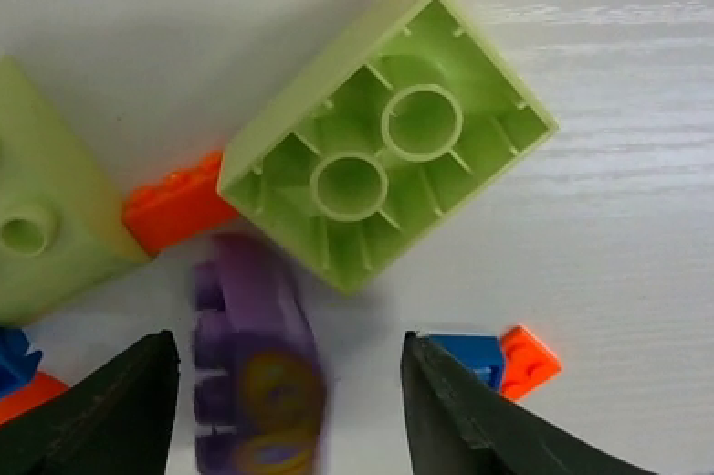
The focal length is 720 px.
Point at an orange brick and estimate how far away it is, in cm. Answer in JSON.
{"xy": [176, 200], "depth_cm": 13.6}
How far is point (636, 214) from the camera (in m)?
0.15
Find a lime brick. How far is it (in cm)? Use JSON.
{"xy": [386, 150], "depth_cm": 12.0}
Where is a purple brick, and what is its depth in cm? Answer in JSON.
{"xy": [260, 444], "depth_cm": 12.8}
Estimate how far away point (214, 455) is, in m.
0.13
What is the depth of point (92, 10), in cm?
12.3
